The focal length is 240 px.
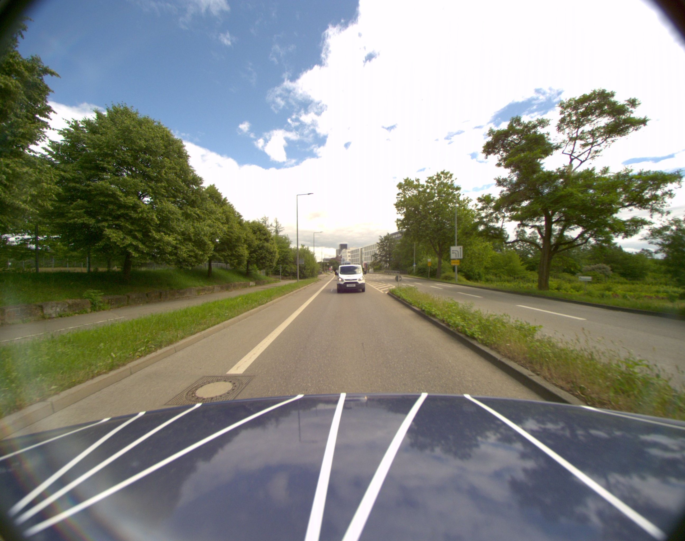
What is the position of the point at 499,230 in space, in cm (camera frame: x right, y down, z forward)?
(1159, -320, 1790)

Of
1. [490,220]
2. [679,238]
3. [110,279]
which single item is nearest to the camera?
[679,238]

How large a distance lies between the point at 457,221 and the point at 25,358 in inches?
1268

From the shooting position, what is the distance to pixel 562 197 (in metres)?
12.2

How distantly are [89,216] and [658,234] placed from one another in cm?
2635

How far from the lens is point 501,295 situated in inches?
574

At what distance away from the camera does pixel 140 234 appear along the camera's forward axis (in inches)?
536

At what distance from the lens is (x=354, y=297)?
1411 centimetres

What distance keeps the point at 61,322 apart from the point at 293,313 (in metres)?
9.29

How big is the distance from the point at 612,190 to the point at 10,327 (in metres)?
26.6

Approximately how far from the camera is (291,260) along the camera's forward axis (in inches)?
2109

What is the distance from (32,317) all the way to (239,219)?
1771cm

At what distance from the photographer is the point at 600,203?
10835 mm

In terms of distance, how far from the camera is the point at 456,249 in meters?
27.4

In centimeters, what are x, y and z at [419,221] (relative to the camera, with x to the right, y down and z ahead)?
(988, -671, 3125)

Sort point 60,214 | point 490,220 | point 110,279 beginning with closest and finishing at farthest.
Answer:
point 60,214
point 110,279
point 490,220

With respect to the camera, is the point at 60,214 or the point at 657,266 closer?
the point at 657,266

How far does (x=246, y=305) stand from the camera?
10.3 meters

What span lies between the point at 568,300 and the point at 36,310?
2315 cm

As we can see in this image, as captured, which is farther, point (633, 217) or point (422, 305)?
point (633, 217)

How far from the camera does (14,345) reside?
6.44 meters

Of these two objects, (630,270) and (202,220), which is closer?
(202,220)

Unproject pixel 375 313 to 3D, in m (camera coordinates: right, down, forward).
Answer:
(1.14, 1.46, 8.81)
